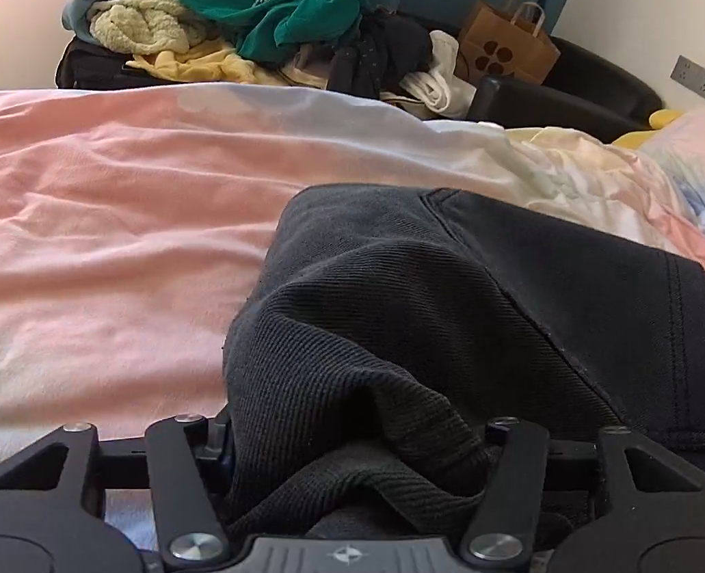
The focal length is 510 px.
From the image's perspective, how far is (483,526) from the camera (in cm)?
6.6

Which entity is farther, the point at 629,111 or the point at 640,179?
the point at 629,111

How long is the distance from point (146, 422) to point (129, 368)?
1.05 inches

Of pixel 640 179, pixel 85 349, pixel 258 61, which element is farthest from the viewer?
pixel 258 61

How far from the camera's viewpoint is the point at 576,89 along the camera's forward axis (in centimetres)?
144.6

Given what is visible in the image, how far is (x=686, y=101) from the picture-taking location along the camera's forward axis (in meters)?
1.241

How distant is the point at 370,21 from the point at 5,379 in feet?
3.863

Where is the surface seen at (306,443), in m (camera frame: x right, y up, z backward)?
(-0.011, -0.036, -0.114)

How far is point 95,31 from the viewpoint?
98.1 centimetres

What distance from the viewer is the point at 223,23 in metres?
1.067

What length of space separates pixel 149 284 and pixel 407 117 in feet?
0.962

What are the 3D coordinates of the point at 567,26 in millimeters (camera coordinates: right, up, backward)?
(837, 1002, -1651)

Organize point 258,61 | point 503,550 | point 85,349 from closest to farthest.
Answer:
point 503,550 → point 85,349 → point 258,61

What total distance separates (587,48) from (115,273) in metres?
1.884

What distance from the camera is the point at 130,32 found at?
99.5 centimetres

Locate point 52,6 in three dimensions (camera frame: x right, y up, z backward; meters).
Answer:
(-0.893, 0.826, -1.139)

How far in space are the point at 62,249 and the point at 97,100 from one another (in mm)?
153

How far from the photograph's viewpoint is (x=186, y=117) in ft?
1.088

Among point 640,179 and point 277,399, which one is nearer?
point 277,399

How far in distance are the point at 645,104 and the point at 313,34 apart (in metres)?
1.014

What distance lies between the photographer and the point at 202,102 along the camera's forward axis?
1.142 ft

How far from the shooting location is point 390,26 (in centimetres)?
111.5

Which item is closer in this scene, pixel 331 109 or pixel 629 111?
pixel 331 109
